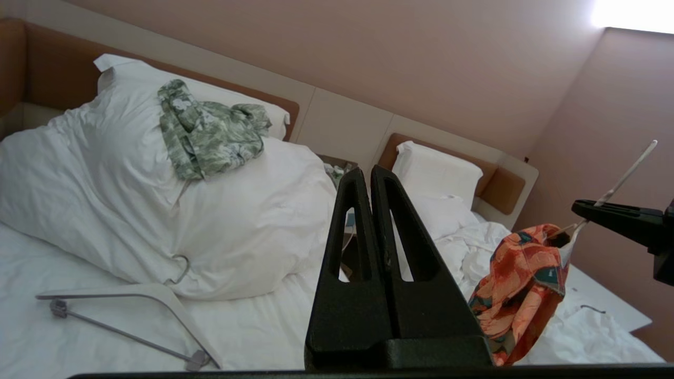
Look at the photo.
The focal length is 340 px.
Operator: Compute the depth of pixel 622,253 in camera coordinates. Answer in metres.
Robot: 2.21 m
Operator: Compute the depth of pixel 239,124 in camera coordinates. Answer in metres.
Robot: 1.13 m
Operator: Compute the depth of pixel 494,239 in camera coordinates. Answer in metres.
Robot: 1.84 m
Operator: Compute the depth of pixel 129,140 in camera coordinates. Answer in metres.
Robot: 0.90 m
